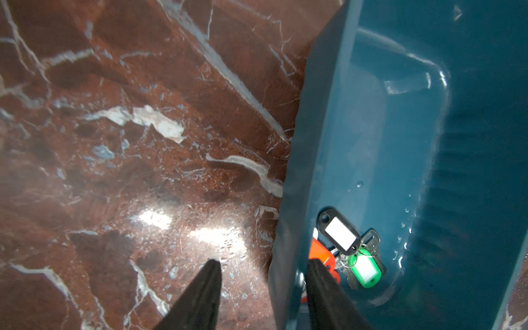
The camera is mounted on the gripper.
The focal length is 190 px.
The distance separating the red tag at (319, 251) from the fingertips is 0.08 m.
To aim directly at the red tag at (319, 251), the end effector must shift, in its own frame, down.
